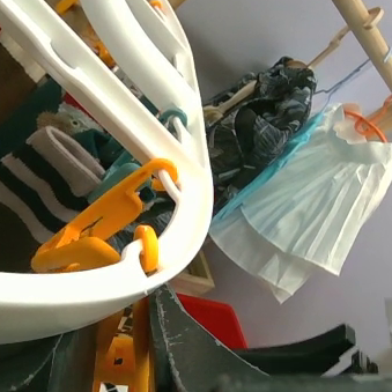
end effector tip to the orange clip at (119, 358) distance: 3.0cm.
